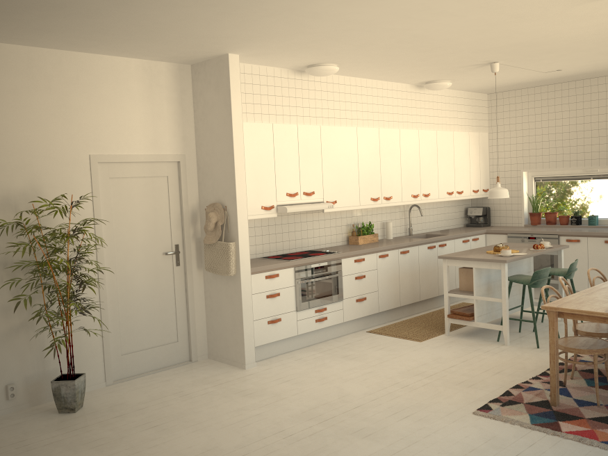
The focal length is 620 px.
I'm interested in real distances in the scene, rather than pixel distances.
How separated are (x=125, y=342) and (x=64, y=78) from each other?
236 cm

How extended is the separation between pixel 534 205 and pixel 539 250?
7.62ft

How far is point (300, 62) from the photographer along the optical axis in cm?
613

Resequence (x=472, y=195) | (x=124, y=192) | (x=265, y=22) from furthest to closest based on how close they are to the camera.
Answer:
1. (x=472, y=195)
2. (x=124, y=192)
3. (x=265, y=22)

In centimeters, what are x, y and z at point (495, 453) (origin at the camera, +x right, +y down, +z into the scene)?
(117, 138, 376)

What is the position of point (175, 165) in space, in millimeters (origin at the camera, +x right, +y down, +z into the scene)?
(-1233, -597, 5922)

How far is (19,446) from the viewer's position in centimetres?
424

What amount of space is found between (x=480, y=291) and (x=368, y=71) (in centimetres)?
267

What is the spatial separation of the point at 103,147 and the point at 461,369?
370 cm

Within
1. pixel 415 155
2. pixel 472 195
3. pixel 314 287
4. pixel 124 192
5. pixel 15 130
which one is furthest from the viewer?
pixel 472 195

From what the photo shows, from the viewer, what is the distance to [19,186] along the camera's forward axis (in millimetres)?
4919

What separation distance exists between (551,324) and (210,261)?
3080 mm

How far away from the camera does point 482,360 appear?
5.67 metres

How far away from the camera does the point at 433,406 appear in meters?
4.59

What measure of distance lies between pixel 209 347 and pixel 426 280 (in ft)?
9.92

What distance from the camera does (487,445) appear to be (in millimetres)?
3887

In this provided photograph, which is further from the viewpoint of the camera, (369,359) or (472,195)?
(472,195)

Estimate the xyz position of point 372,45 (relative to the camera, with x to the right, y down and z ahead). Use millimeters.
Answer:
(608, -1628, 5485)

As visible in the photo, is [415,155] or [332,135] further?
[415,155]

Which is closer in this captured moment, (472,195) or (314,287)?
(314,287)

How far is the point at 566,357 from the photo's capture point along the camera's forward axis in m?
4.77

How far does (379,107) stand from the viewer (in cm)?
744

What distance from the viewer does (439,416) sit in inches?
173
